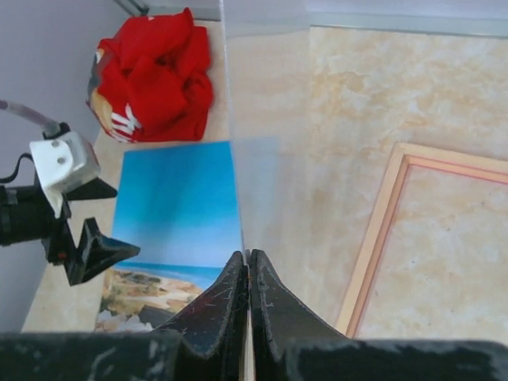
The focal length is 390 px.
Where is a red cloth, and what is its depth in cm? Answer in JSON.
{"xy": [154, 60], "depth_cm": 62.3}
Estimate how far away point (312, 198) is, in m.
0.53
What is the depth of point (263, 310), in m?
0.09
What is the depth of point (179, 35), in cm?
64.6
